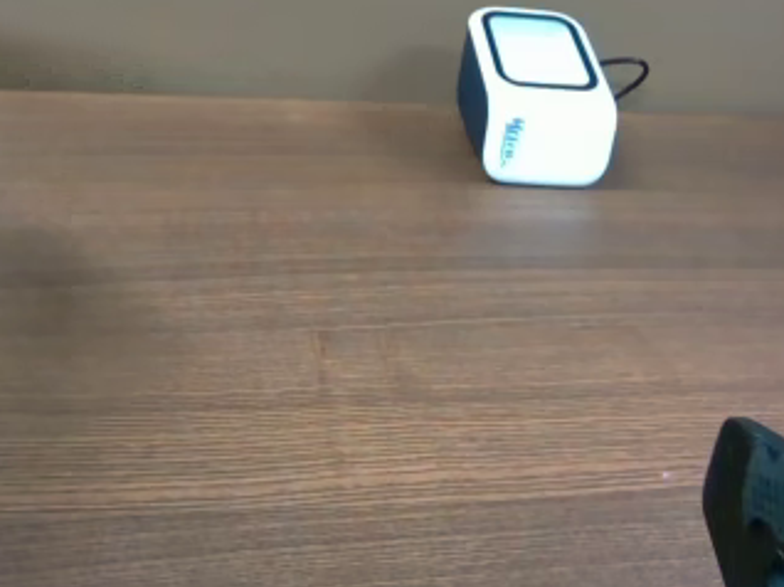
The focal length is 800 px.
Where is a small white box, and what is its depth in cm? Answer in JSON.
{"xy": [536, 97], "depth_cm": 52.4}
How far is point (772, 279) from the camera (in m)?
0.471
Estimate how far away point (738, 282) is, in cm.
46.5
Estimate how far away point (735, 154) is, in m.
0.622
